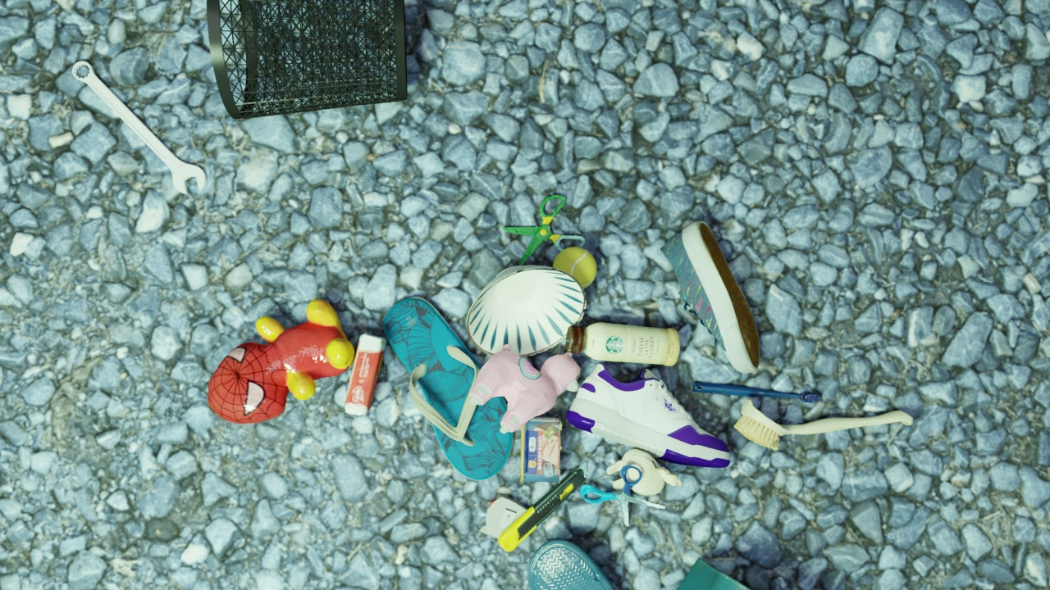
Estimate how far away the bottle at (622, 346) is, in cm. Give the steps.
Opposite edges: (566, 339), (680, 349)
Physical size parallel to the image plane ≈ 16.8 cm
Size in the image = sqrt((680 - 566)^2 + (349 - 339)^2) = 114 px
Focal length ≈ 750 px
Depth = focal length * physical size / size in the image = 750 * 16.8 / 114 = 110.5 cm
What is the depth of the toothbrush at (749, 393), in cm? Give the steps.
Opposite edges: (692, 386), (820, 398)
Physical size parallel to the image plane ≈ 19.4 cm
Size in the image = sqrt((820 - 692)^2 + (398 - 386)^2) = 129 px
Depth = focal length * physical size / size in the image = 750 * 19.4 / 129 = 112.8 cm
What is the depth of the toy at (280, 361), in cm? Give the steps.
Opposite edges: (207, 401), (341, 326)
Physical size parallel to the image plane ≈ 22.0 cm
Size in the image = sqrt((341 - 207)^2 + (401 - 326)^2) = 154 px
Depth = focal length * physical size / size in the image = 750 * 22.0 / 154 = 107.1 cm
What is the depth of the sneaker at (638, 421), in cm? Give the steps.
Opposite edges: (572, 400), (729, 457)
Physical size parallel to the image plane ≈ 24.4 cm
Size in the image = sqrt((729 - 572)^2 + (457 - 400)^2) = 167 px
Depth = focal length * physical size / size in the image = 750 * 24.4 / 167 = 109.6 cm
